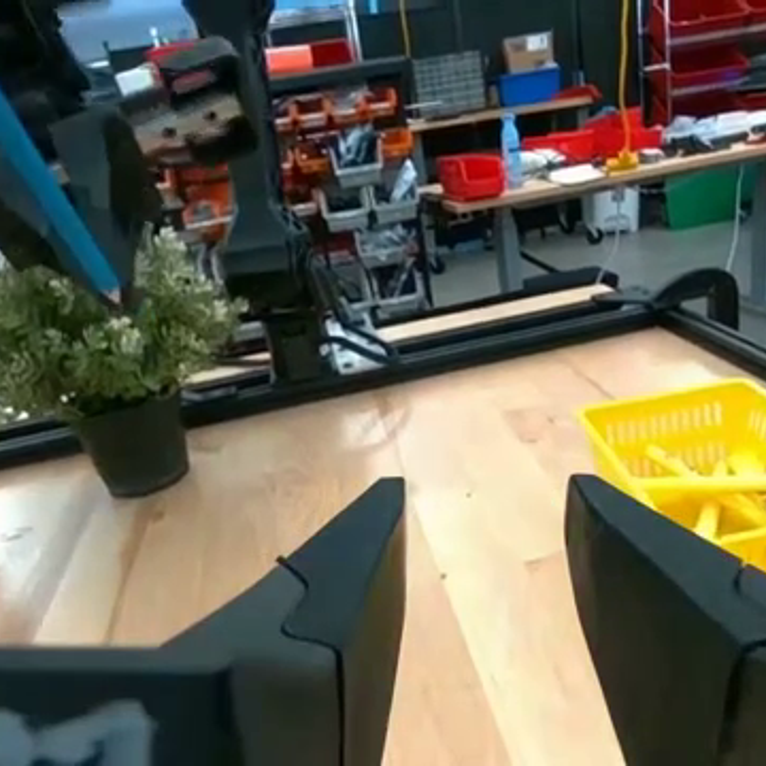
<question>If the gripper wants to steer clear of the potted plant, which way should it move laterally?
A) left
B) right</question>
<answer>B) right</answer>
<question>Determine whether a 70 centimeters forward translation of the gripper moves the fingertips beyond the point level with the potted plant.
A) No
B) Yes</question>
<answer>B) Yes</answer>
